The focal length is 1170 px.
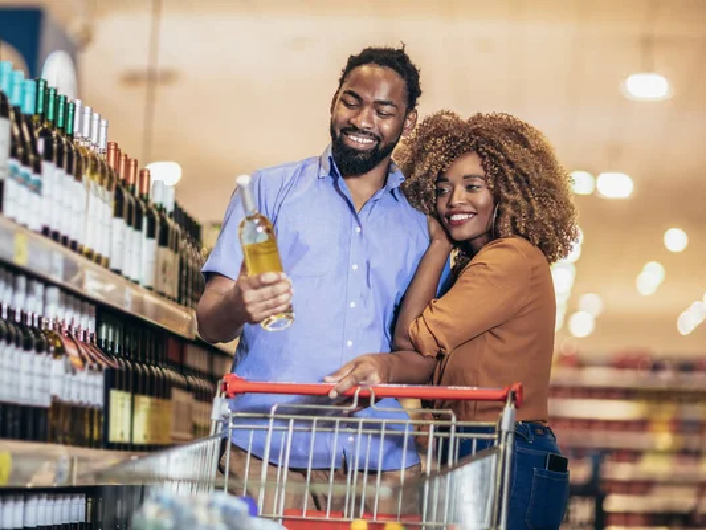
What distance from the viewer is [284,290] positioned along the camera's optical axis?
8.17 ft

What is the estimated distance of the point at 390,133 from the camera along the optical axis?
3.05m

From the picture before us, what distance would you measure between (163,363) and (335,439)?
1866 mm

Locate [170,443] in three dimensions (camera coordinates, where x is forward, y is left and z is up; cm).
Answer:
(440, 69, -67)

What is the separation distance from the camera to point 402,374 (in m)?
2.96

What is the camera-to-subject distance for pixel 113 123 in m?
13.0

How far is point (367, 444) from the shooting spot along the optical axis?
286 cm

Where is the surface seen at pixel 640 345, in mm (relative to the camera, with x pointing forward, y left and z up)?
(27598, -6779, -1890)

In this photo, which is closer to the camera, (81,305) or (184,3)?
(81,305)

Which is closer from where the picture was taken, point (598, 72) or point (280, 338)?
point (280, 338)

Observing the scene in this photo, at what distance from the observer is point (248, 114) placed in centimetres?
1229

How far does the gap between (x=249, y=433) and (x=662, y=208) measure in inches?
548

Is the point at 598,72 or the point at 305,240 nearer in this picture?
the point at 305,240

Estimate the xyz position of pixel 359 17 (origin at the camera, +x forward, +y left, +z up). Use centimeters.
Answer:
(973, -6, 206)

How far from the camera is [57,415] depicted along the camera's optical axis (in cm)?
305

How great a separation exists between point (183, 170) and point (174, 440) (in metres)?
10.6

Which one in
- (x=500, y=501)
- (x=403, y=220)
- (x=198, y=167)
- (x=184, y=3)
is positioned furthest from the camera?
(x=198, y=167)

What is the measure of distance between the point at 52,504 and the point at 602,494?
4287 millimetres

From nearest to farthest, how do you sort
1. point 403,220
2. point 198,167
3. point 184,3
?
point 403,220
point 184,3
point 198,167

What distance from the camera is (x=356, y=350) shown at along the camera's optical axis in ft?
9.82

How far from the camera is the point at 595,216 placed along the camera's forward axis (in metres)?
16.1

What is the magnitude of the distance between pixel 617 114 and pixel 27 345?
9.95m

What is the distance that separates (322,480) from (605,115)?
979 cm
